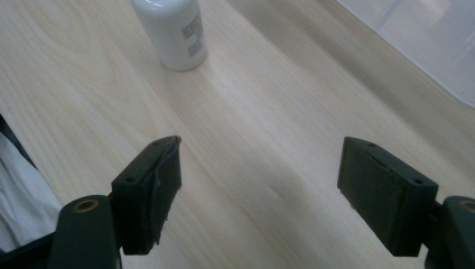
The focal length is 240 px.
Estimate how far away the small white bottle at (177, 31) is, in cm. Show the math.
Real size ≈ 2.8 cm
Endpoints: (149, 36), (202, 27)
Size in pixels = √((202 - 149)² + (36 - 27)²) = 54 px
Depth = focal length · real size / size in pixels = 240 · 2.8 / 54 = 12.4 cm
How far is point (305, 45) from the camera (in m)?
0.159
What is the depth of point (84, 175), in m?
0.138
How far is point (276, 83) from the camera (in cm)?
15.2
